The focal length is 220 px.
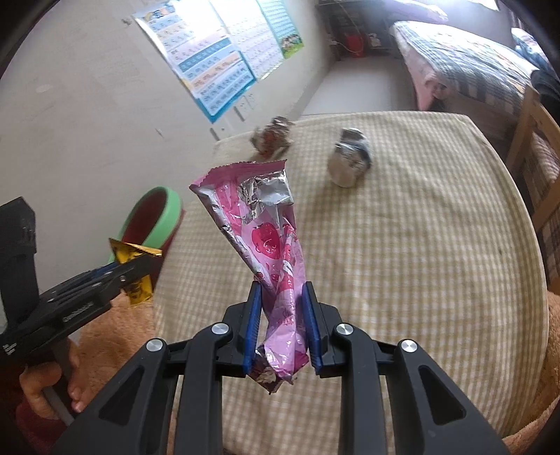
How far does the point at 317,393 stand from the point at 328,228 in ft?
0.598

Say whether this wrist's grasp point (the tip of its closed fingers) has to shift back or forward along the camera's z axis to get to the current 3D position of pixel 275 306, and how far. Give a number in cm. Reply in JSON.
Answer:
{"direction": "back", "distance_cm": 2.6}

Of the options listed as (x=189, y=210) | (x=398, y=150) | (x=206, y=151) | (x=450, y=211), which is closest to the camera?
(x=450, y=211)

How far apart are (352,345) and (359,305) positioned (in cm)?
14.0

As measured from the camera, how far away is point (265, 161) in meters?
0.362

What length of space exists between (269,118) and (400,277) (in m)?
1.084

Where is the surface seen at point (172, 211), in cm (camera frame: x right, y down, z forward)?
(-19.6, -4.4, 35.5)

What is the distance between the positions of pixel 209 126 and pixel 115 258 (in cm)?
72.7

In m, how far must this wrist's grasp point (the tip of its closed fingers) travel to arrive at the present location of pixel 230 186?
0.076

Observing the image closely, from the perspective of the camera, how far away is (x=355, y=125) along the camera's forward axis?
0.326 metres

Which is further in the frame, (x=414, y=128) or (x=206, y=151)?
(x=206, y=151)

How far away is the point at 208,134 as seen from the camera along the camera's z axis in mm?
730

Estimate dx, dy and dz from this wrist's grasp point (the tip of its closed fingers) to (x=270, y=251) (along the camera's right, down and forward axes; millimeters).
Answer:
(-7, -27, 1)

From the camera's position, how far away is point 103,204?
45.2 cm

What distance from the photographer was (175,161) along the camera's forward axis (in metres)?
0.637

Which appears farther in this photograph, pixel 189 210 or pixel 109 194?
pixel 109 194

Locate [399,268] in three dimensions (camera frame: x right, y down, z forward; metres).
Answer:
(0.121, 0.033, 0.194)

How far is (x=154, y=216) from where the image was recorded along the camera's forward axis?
0.484 metres

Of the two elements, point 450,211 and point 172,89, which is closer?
point 450,211

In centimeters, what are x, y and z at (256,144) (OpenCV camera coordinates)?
(-4.0, -15.6, 34.0)

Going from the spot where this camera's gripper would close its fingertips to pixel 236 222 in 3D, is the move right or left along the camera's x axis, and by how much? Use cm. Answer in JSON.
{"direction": "left", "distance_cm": 2.7}

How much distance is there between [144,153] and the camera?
531 mm

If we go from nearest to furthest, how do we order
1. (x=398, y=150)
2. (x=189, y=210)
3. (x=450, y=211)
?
1. (x=450, y=211)
2. (x=398, y=150)
3. (x=189, y=210)

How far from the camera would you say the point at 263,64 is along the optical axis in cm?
87.6

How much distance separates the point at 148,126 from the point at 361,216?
659 millimetres

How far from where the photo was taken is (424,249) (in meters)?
0.190

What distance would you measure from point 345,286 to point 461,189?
0.201m
